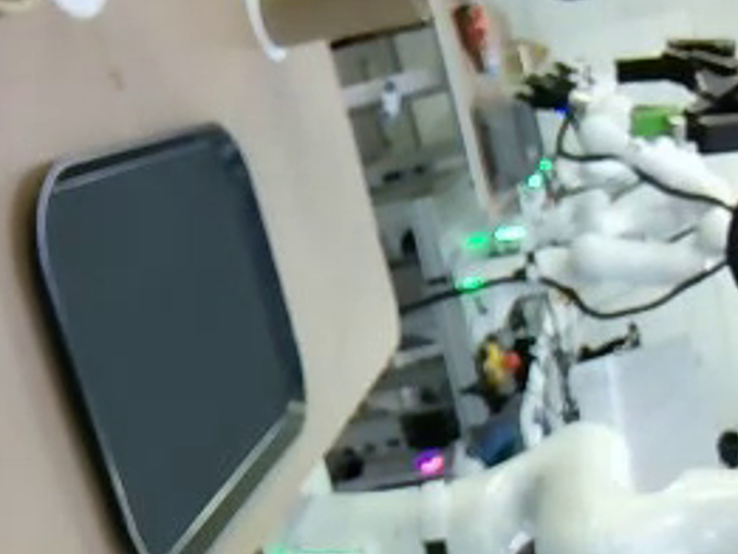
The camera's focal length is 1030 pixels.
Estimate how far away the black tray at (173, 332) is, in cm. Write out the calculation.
Real size ≈ 26.1 cm
Opposite edges: (122, 151), (227, 523)
Size in pixels = √((227 - 122)² + (523 - 151)²) = 387 px
Depth = focal length × real size / size in pixels = 1030 × 26.1 / 387 = 69.5 cm
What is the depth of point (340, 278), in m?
1.07
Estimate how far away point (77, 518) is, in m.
0.54
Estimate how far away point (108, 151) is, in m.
0.63
